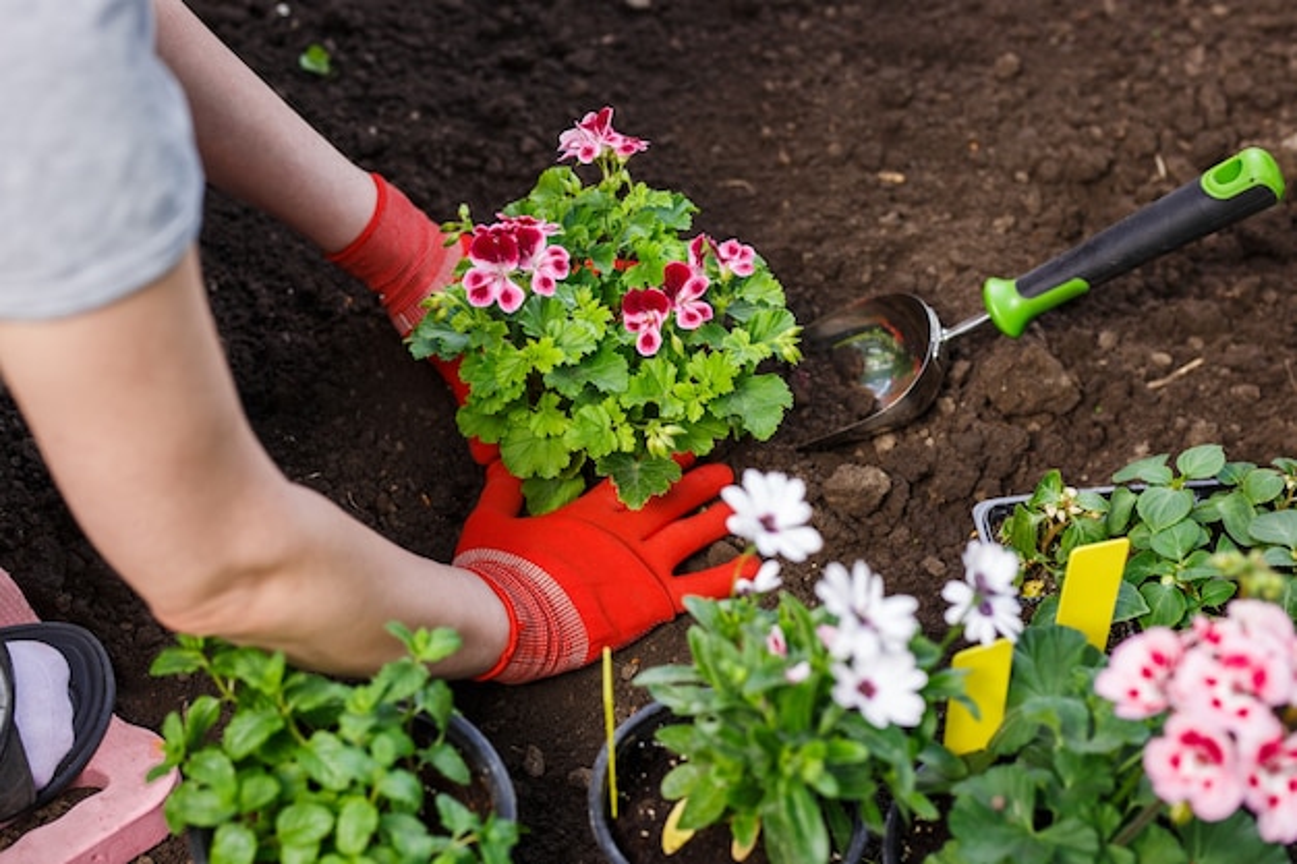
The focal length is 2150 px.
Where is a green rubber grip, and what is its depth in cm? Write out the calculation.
Location: (1140, 239)
Opposite edges: (989, 313), (1277, 166)
Apparent span = √((1277 - 989)² + (313 - 166)²) = 323 px
Real span ≈ 18.5 cm
Depth = focal length × real span / apparent span = 2150 × 18.5 / 323 = 123.1 cm
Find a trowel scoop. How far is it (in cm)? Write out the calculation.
Location: (1121, 247)
Opposite edges: (802, 446), (1279, 173)
Apparent span = √((1279 - 802)² + (446 - 173)²) = 550 px
Real span ≈ 32.2 cm
Depth = focal length × real span / apparent span = 2150 × 32.2 / 550 = 125.9 cm
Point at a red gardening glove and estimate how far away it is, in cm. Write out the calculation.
Location: (593, 566)
Opposite edges: (496, 593), (726, 531)
Apparent span = √((726 - 496)² + (593 - 531)²) = 238 px
Real span ≈ 13.3 cm
Depth = focal length × real span / apparent span = 2150 × 13.3 / 238 = 120.1 cm
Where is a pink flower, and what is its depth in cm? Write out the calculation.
Location: (1196, 767)
Opposite edges: (1163, 728), (1233, 811)
Apparent span = √((1233 - 1163)² + (811 - 728)²) = 109 px
Real span ≈ 4.6 cm
Depth = focal length × real span / apparent span = 2150 × 4.6 / 109 = 90.7 cm
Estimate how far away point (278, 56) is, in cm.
150.7
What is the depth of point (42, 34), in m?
0.819
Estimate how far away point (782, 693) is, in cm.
97.6
